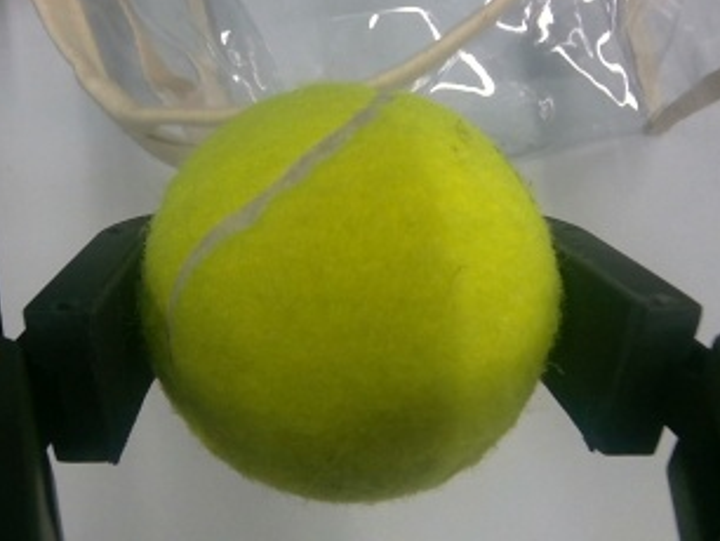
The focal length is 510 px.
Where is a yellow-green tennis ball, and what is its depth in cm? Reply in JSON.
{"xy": [351, 290], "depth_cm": 6.8}
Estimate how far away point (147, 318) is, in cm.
8.2
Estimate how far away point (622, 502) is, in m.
0.27
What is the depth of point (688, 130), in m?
0.28
